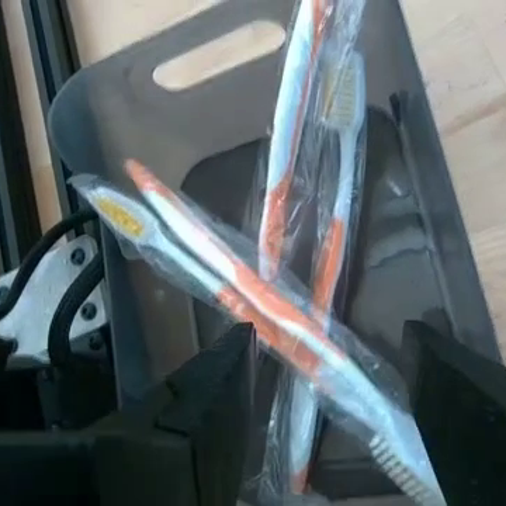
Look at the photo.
Input: What is the current distance between the fingertips and the toothbrush at (x=305, y=40)?
1. 20.2 cm
2. 10.5 cm
Output: 2
